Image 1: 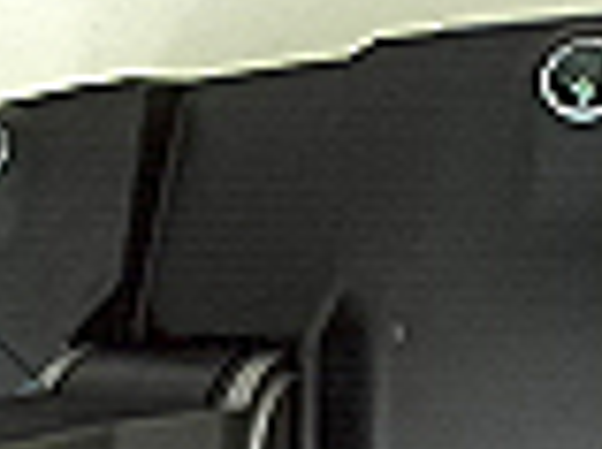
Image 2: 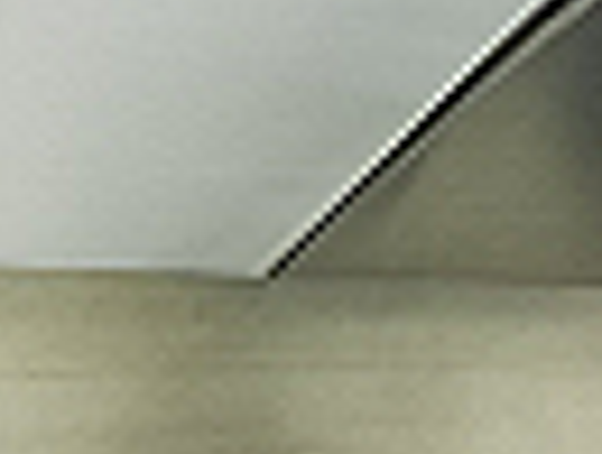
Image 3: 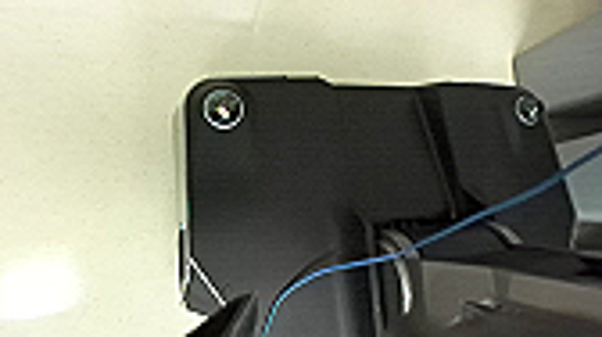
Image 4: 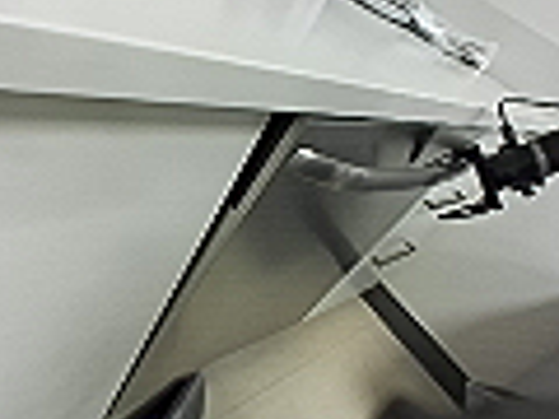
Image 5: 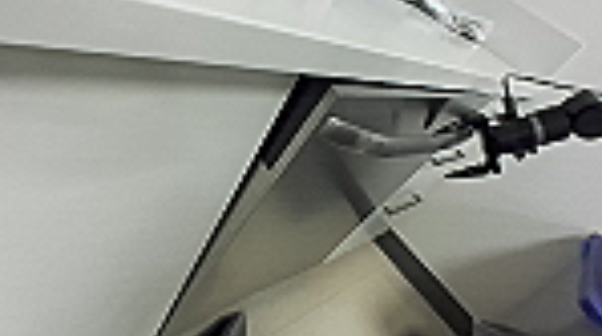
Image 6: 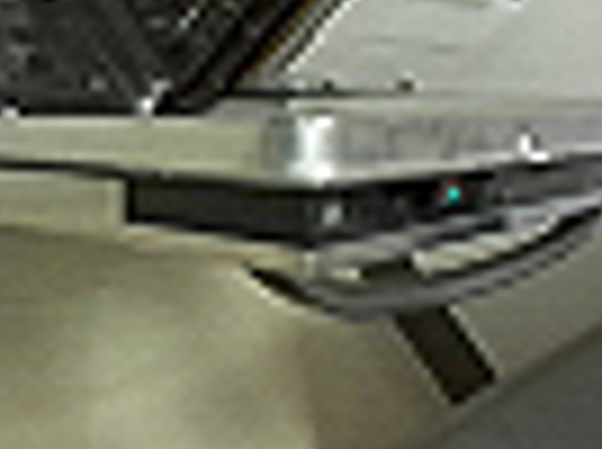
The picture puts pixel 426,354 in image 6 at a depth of 165.4 cm.
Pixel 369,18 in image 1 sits 82.5 cm from the camera.
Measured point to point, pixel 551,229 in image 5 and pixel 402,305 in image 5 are 59.2 cm apart.
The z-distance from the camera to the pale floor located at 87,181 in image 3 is 65.1 cm.
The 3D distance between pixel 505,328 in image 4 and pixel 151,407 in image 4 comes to 147.5 cm.
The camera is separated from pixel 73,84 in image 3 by 66.8 cm.
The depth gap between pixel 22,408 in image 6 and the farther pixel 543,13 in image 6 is 41.7 cm.
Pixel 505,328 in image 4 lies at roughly 134.4 cm from the camera.
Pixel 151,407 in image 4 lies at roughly 10.3 cm from the camera.
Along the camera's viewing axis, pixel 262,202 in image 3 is 43.9 cm out.
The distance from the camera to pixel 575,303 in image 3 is 21.6 cm.
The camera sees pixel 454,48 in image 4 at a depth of 112.0 cm.
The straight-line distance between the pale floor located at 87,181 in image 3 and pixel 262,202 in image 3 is 43.2 cm.
